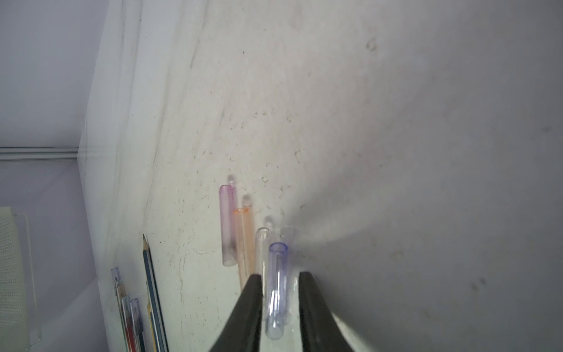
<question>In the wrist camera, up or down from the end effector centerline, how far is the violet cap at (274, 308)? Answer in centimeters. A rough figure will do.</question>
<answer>down 2cm</answer>
